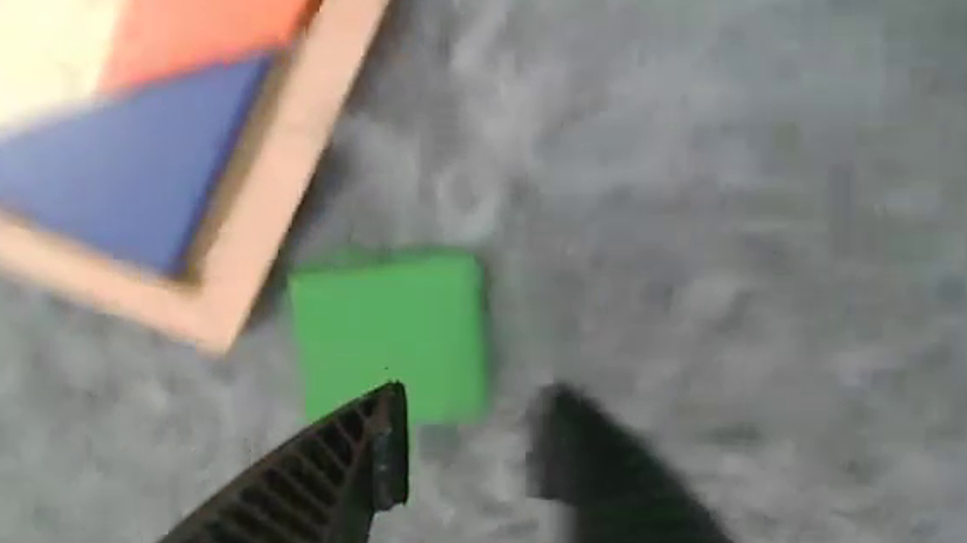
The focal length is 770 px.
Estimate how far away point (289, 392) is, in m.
0.162
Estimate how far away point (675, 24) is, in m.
0.142
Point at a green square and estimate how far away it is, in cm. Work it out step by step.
Location: (392, 332)
Edge pixels: (294, 342), (488, 335)
Apparent size = √((488 − 294)² + (342 − 335)²) = 194 px
True size ≈ 3.8 cm
Depth = focal length × true size / apparent size = 770 × 3.8 / 194 = 15.1 cm
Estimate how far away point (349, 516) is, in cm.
10.3
